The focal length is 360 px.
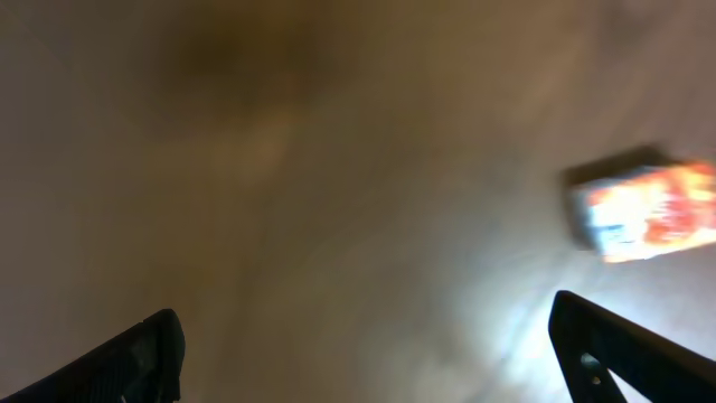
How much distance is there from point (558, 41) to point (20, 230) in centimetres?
45.6

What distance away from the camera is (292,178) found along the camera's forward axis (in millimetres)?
284

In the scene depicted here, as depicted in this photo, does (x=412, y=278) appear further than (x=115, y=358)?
Yes

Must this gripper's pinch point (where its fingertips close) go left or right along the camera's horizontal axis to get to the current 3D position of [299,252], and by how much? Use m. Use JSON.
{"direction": "left", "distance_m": 0.044}

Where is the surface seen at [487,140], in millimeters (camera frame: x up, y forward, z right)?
(44, 269, 99)

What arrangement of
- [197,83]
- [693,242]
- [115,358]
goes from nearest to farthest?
[115,358] → [693,242] → [197,83]

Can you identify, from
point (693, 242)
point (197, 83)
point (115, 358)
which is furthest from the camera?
point (197, 83)

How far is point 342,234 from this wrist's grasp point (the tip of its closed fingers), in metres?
0.190

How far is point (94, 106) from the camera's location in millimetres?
292

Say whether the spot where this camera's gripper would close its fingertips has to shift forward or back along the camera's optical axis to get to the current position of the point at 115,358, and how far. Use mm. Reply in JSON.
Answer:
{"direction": "back", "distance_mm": 25}

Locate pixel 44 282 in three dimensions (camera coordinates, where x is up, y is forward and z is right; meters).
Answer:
(-0.071, 0.308, -0.266)

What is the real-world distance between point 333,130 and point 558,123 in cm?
16.6

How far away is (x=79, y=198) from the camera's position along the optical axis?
0.299 metres

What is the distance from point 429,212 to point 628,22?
0.194 metres

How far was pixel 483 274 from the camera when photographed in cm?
27.7

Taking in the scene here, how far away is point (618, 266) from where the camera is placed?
0.883 ft

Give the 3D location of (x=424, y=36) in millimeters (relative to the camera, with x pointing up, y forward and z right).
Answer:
(121, 267, 52)

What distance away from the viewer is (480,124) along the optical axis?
0.269 metres

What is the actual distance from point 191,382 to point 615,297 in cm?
34.6

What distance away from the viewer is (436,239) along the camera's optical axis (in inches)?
10.94

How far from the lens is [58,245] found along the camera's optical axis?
11.97 inches

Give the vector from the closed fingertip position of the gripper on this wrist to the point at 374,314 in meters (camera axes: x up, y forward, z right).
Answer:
(-0.055, 0.192, 0.016)

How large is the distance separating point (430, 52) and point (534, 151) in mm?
106

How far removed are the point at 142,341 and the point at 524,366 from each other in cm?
28.7

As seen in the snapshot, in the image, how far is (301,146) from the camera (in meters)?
0.281

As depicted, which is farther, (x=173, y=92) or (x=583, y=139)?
(x=173, y=92)
